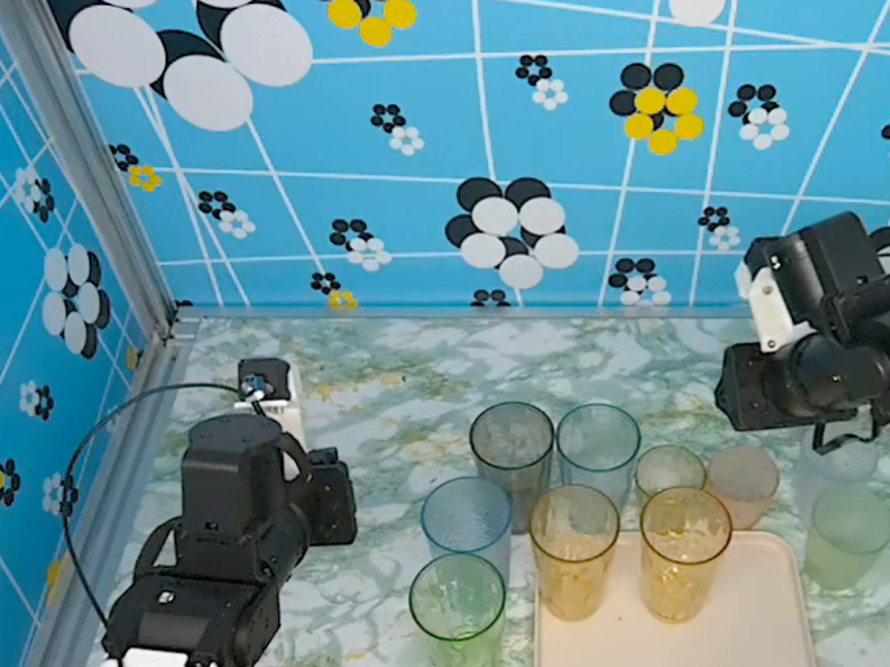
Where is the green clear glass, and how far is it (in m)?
(457, 616), 0.836 m
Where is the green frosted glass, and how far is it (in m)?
(839, 560), 0.977 m
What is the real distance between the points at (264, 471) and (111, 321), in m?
0.685
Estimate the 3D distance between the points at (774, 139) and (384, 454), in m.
0.569
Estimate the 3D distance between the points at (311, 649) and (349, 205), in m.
0.518
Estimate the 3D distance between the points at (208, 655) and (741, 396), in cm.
41.0
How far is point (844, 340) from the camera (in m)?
0.612
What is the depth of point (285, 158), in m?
1.102
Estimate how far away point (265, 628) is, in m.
0.584
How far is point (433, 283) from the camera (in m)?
1.250
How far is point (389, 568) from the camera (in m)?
1.004
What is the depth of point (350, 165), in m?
1.113
